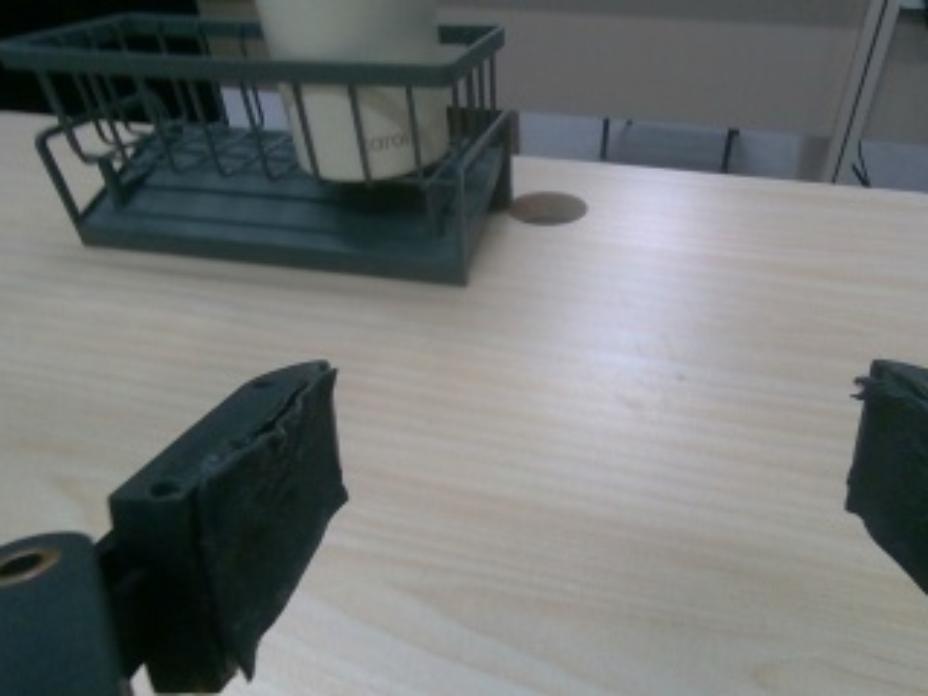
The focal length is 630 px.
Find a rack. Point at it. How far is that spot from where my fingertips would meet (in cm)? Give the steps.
Where the fingertips would meet: at (585, 396), depth ≈ 11.2 cm
Rack: at (210, 158), depth ≈ 36.6 cm
Forward = object depth - fingertip depth = 36.6 - 11.2 = 25.4 cm
Right of the fingertips ≈ -19.8 cm
Down from the fingertips ≈ -12.1 cm
Straight-line distance = sqrt(forward^2 + right^2 + down^2) = sqrt(25.4^2 + (-19.8)^2 + (-12.1)^2) = 34.4 cm
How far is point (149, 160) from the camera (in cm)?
36.4
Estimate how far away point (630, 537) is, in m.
0.200
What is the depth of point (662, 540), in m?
0.199
